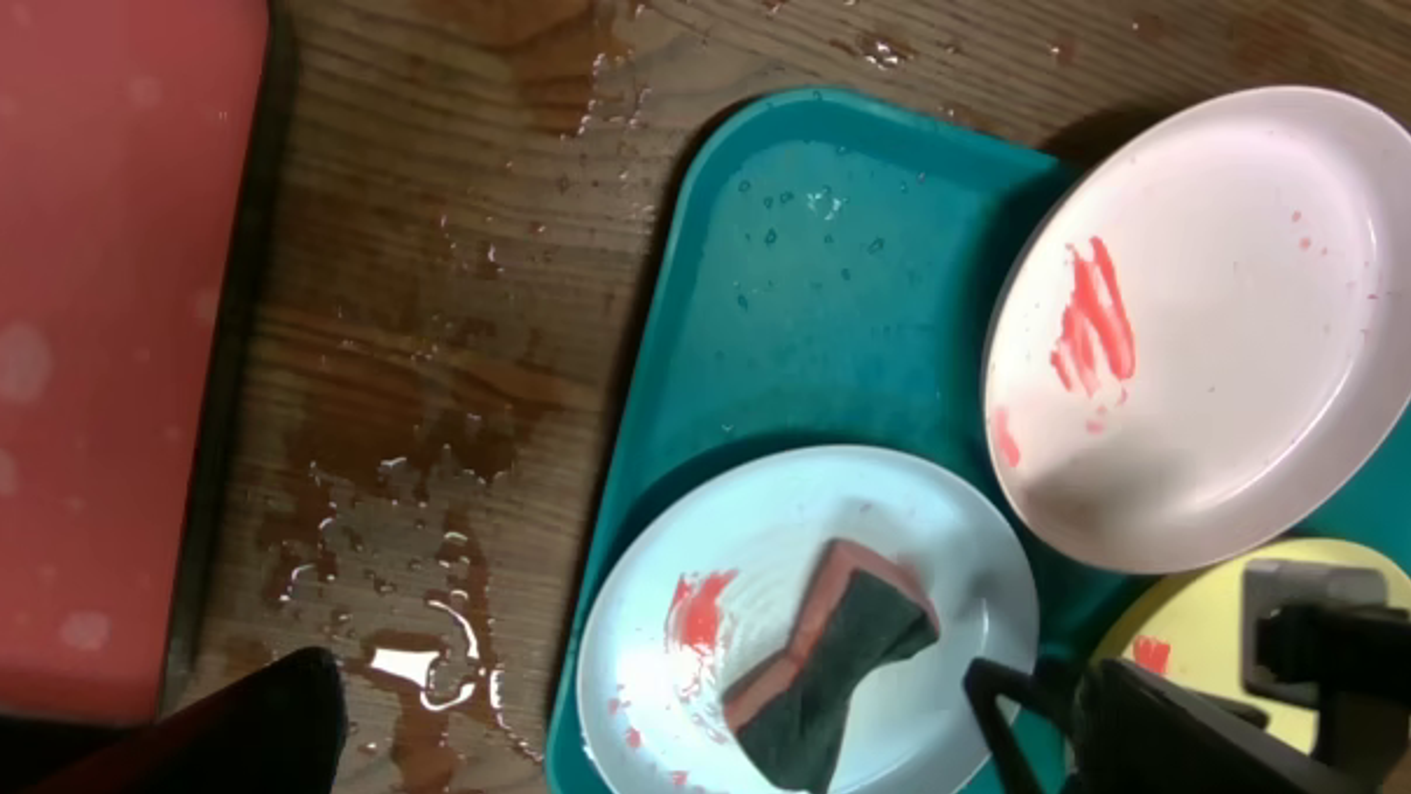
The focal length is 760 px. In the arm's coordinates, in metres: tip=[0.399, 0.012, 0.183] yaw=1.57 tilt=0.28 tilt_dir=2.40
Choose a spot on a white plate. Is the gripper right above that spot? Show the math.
White plate: at (1262, 211)
Going straight down, the gripper lands at: (610, 385)
Offset right in the image ~ 0.241 m
Offset up in the image ~ 0.065 m
Image right, in the arm's axes = (cos(yaw), sin(yaw)) = (cos(1.57), sin(1.57)) = (0.001, 1.000)
Image up, in the arm's axes = (-sin(yaw), cos(yaw)) = (-1.000, 0.001)
Move = offset right * image right + offset up * image up = 0.241 * (0.001, 1.000) + 0.065 * (-1.000, 0.001) = (-0.065, 0.241) m
Goal = tip + move = (0.399, 0.012) + (-0.065, 0.241) = (0.334, 0.253) m
Distance to move = sqrt((-0.065)**2 + 0.241**2) = 0.250 m
Lined up (within 0.02 m)? 0.250 >= 0.02, so no
